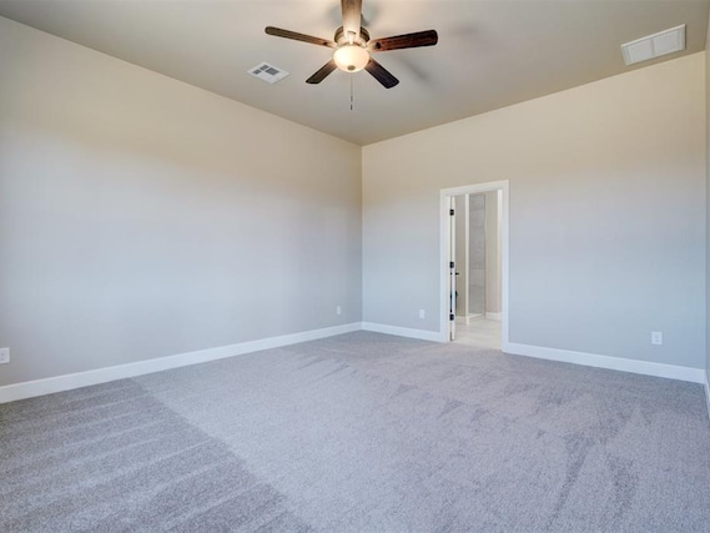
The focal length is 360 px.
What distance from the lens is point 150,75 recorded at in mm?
3654

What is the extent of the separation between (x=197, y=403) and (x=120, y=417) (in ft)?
1.68

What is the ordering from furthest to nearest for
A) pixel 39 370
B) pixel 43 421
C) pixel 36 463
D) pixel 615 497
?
1. pixel 39 370
2. pixel 43 421
3. pixel 36 463
4. pixel 615 497

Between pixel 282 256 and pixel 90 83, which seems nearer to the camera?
pixel 90 83

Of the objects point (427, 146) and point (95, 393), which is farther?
point (427, 146)

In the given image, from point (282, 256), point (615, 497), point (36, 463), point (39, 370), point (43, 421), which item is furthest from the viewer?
point (282, 256)

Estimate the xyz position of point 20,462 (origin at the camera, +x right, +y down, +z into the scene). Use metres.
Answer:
(-1.89, 1.11, 2.07)

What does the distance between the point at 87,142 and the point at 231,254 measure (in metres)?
1.70

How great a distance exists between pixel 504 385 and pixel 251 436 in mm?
2236

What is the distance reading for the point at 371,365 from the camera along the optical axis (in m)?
3.92

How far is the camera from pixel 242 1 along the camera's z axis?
8.67ft

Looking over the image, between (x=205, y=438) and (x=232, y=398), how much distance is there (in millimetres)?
661

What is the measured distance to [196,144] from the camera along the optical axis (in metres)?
4.01

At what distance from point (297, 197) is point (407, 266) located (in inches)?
75.5

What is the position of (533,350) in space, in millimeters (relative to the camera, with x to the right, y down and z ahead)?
(2118, 990, 4223)

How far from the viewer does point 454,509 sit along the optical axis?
1.62 meters

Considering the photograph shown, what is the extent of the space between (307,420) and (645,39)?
412cm

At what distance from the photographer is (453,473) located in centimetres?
189

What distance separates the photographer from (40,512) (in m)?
1.66

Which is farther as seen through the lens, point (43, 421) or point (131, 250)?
point (131, 250)

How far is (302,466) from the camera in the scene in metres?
1.99

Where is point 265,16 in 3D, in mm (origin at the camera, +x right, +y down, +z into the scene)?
(-694, -1935, 2799)

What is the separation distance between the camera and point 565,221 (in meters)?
3.98
